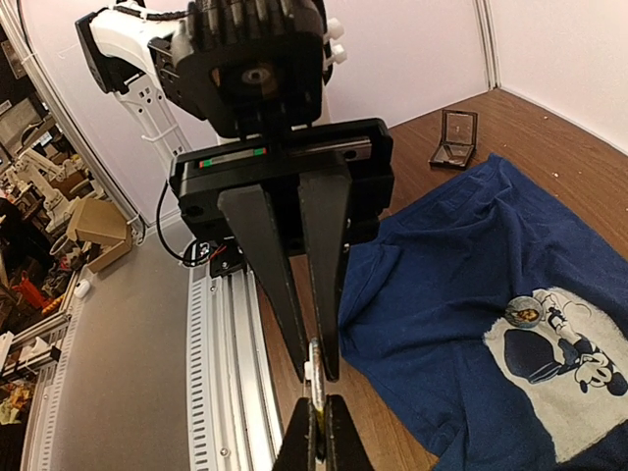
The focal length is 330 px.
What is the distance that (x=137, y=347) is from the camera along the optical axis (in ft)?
1.603

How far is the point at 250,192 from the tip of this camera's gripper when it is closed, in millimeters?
83

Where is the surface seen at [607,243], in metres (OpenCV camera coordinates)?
(0.386, 0.015, 0.329)

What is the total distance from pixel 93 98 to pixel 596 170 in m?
0.992

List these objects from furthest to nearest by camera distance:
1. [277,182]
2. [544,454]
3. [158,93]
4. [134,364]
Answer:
[134,364] → [158,93] → [544,454] → [277,182]

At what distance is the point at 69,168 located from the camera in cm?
99.5

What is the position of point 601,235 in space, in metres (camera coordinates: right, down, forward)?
(0.383, 0.005, 0.340)

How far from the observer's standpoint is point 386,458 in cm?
27.1

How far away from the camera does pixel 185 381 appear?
16.19 inches

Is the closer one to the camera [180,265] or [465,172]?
[465,172]

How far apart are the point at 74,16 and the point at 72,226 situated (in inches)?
18.83

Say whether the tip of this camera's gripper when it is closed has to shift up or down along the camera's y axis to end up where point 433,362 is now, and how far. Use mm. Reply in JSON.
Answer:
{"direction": "down", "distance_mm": 84}

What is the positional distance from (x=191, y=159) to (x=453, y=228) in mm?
384

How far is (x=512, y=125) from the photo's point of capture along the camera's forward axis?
0.595 meters

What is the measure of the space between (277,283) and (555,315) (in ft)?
1.019

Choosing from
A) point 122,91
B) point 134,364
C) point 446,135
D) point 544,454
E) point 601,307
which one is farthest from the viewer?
point 446,135

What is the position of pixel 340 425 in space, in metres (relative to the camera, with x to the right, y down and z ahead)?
(0.005, 0.047, 0.073)

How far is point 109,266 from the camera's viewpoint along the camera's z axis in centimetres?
72.5

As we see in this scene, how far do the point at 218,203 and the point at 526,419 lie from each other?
317 millimetres

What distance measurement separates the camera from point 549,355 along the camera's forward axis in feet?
0.909

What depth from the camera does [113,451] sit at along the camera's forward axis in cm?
34.7

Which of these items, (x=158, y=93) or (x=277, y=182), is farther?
(x=158, y=93)

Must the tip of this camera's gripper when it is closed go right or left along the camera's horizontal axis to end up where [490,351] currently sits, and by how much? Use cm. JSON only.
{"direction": "right", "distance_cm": 17.9}

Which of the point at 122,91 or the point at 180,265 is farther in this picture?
the point at 180,265

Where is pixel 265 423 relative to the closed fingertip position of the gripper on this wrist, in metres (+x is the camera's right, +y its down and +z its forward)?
(-0.063, 0.164, 0.245)

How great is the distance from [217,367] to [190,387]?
0.162ft

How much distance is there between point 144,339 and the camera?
1.639ft
